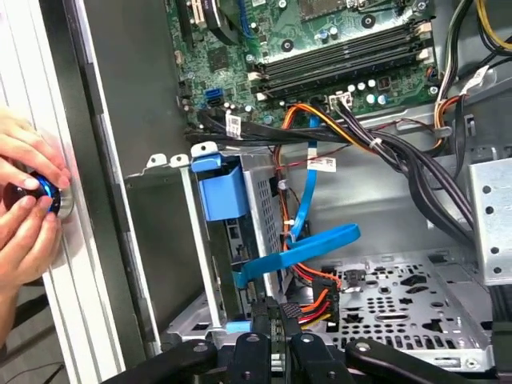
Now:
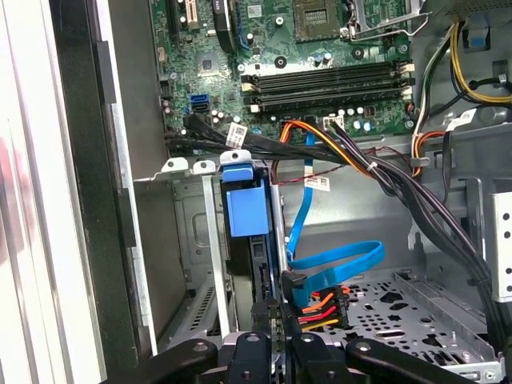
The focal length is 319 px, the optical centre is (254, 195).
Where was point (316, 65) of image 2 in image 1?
[323, 42]
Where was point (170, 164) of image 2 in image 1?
[153, 160]
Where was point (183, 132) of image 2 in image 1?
[201, 126]
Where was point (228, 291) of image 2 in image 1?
[214, 271]
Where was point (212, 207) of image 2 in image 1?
[191, 195]
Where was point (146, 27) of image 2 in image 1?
[162, 35]
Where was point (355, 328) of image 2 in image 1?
[360, 309]
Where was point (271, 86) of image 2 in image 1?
[279, 71]
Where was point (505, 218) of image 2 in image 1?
[485, 191]
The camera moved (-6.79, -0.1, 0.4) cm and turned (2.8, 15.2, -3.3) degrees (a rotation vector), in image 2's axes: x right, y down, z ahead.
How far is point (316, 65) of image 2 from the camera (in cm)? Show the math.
Match in image 1: (323, 42)
Lens distortion: small
Corrected for the turn = (323, 42) rotated by (-2.8, -15.2, 3.3) degrees = (245, 66)
Disparity in x = 245 − 316 = -71 px
Pixels from centre = 245 − 254 = -9 px
Depth = (focal length × move right − pixels from centre × move ahead) ÷ disparity = (319 × (-6.79) − (-9) × 0.4) ÷ (-71) = (-2166.01 − (-3.6)) ÷ (-71) = -2162.41 ÷ (-71) = 30.5 cm
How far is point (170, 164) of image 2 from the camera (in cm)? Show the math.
Match in image 1: (153, 160)
Lens distortion: small
Corrected for the turn = (153, 160) rotated by (-2.8, -15.2, 3.3) degrees = (52, 163)
Disparity in x = 52 − 170 = -118 px
Pixels from centre = 52 − 254 = -202 px
Depth = (focal length × move right − pixels from centre × move ahead) ÷ disparity = (319 × (-6.79) − (-202) × 0.4) ÷ (-118) = (-2166.01 − (-80.8)) ÷ (-118) = -2085.21 ÷ (-118) = 17.7 cm
